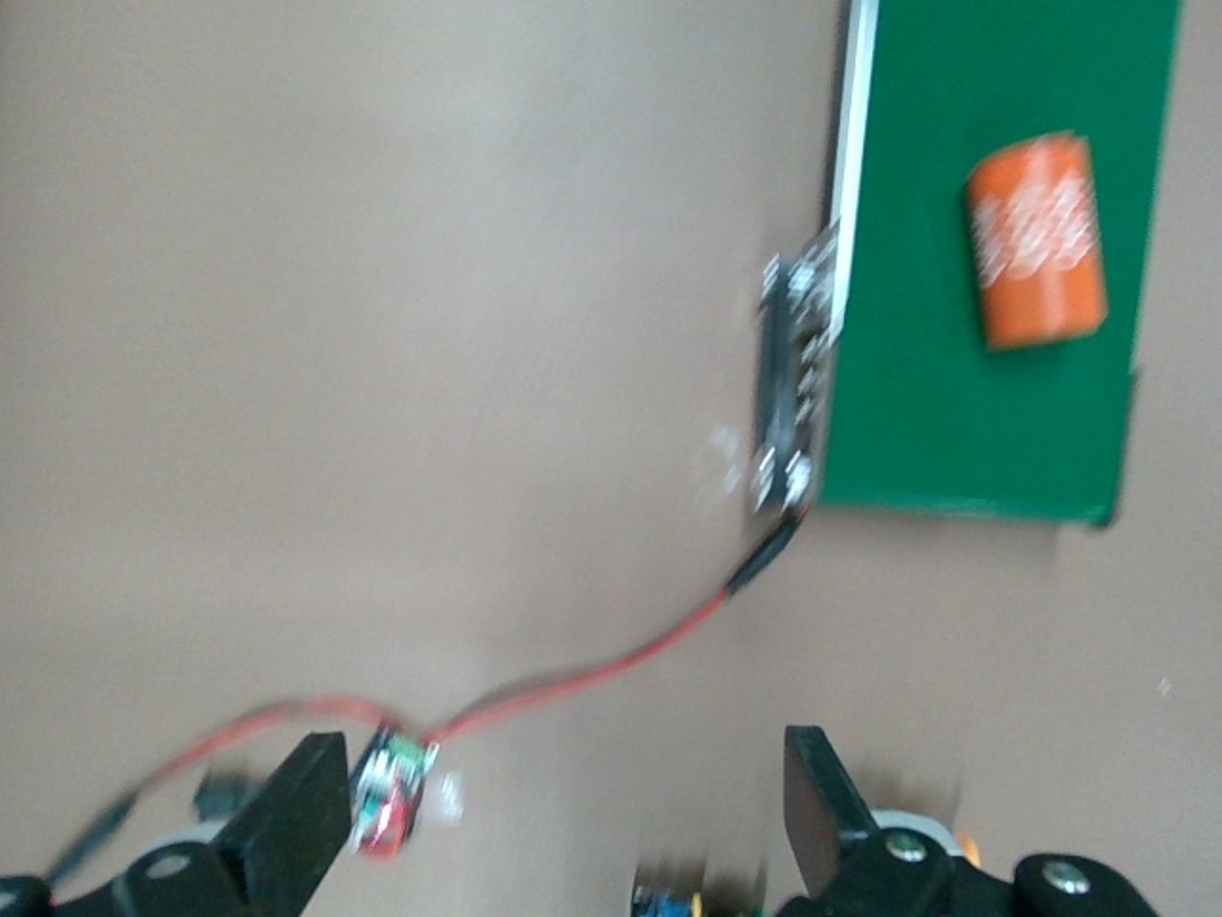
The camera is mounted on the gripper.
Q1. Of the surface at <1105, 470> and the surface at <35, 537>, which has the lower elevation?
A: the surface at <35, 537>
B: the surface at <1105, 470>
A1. A

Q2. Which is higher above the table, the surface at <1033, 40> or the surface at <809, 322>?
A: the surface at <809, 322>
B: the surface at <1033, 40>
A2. B

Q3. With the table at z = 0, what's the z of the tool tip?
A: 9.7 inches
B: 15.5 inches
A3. A

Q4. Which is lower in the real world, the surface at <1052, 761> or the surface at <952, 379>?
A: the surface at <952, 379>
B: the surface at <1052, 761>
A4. B

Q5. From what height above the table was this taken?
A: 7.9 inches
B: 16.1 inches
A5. B

